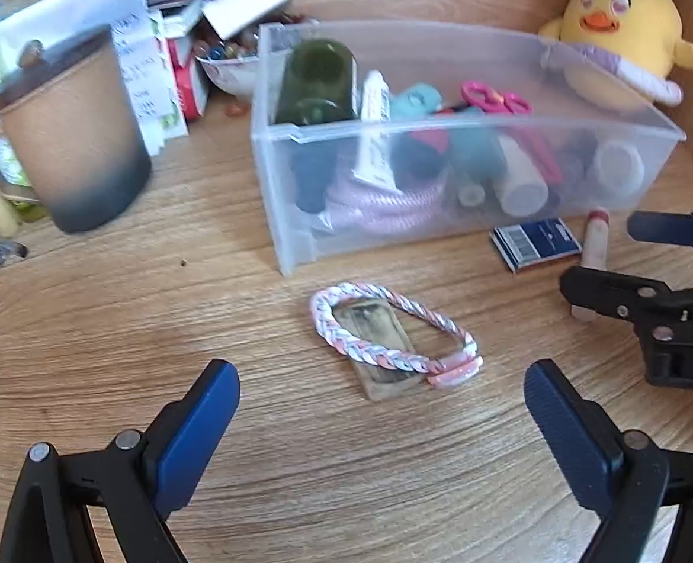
What is the distance between the camera and the spot at 445,494? 11.5 cm.
I'd like the distance from the camera to the spot at 616,240. Maybe 18.6 cm.
I want to know how far the spot at 445,494 is from the spot at 673,180. My estimate is 34.7 cm.
Depth reading at the spot at 387,151? 13.2 cm.
Compute the depth of the spot at 247,427 in camera coordinates. That's 13.3 cm.
whats closer to the camera the spot at 673,180 or the spot at 198,383 It looks like the spot at 198,383 is nearer.
distance from the spot at 387,151 to the spot at 616,240? 16.9 cm or so.
